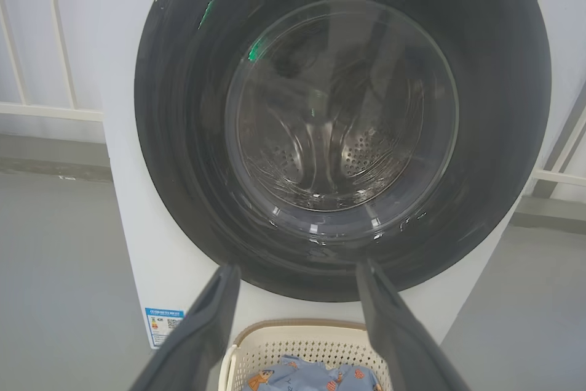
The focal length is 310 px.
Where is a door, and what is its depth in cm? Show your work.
Location: (190, 123)
Edge pixels: (142, 151), (538, 151)
Apparent size = 538 - 142 = 396 px
Physical size ~ 46.0 cm
Distance = focal length * physical size / apparent size = 310 * 46.0 / 396 = 36.0 cm
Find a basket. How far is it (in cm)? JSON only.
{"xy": [307, 329], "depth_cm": 53.8}
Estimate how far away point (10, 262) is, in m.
0.712
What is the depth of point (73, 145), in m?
1.177
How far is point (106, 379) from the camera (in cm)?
51.4
